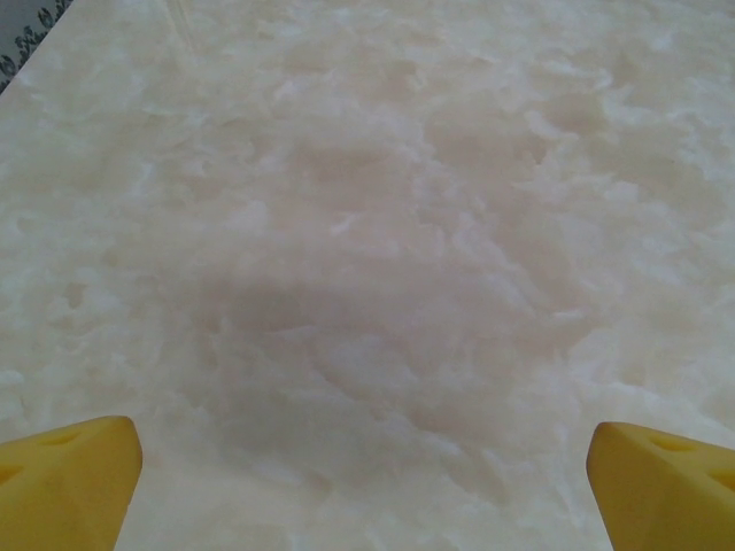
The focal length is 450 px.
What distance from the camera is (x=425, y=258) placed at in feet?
0.743

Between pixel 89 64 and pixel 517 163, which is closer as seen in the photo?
pixel 517 163

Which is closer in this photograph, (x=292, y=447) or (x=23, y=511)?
(x=23, y=511)

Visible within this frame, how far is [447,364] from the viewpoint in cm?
20.2

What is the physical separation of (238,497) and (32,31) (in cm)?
36.2

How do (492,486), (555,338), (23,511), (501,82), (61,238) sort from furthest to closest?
(501,82) → (61,238) → (555,338) → (492,486) → (23,511)

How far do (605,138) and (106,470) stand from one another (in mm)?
289

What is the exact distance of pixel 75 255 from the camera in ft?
0.741

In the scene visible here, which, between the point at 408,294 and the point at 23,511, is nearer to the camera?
the point at 23,511

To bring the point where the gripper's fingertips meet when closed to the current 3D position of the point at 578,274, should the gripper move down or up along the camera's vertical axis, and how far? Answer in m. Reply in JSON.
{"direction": "up", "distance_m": 0.036}

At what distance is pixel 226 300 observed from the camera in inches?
8.48

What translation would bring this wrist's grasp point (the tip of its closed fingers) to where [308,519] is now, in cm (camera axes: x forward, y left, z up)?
(8.0, 2.1, -5.9)

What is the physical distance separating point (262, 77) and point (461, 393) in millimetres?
225

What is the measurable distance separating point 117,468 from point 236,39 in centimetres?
29.3

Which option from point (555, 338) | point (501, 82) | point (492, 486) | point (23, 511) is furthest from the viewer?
point (501, 82)

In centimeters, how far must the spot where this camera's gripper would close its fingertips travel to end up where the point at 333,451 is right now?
9.9

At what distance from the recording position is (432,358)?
0.203 meters

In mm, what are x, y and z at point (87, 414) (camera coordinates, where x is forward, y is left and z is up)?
(191, 116, -58)

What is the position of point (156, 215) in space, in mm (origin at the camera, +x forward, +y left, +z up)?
(237, 107, 34)

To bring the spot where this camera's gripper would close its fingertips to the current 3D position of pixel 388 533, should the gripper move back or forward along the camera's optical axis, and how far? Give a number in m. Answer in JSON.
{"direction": "forward", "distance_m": 0.078}

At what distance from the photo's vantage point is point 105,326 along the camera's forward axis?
0.686ft

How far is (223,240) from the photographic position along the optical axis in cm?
23.0

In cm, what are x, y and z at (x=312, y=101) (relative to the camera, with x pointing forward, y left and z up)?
(27.5, 2.9, 10.9)

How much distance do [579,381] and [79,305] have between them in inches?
9.20

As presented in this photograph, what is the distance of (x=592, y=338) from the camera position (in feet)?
0.683

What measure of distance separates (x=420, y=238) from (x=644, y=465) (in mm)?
165

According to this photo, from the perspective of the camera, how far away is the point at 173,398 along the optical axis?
7.66 inches
